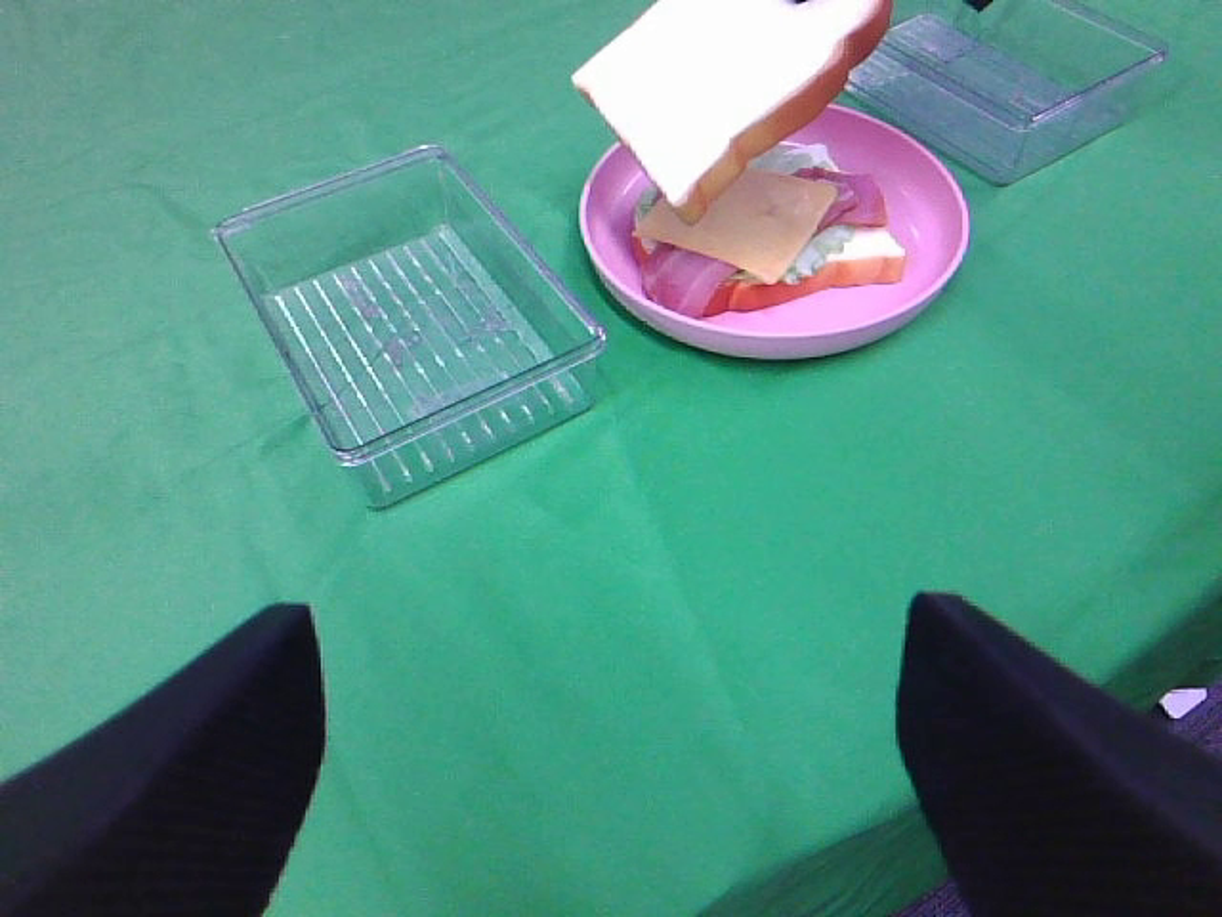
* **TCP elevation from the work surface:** 24.4 cm
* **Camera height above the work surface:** 35.7 cm
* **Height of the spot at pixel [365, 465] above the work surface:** 3.4 cm
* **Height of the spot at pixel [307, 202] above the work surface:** 4.6 cm
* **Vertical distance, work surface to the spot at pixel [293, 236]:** 2.9 cm
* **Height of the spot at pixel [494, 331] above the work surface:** 0.0 cm
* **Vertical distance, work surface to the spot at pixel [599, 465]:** 0.0 cm
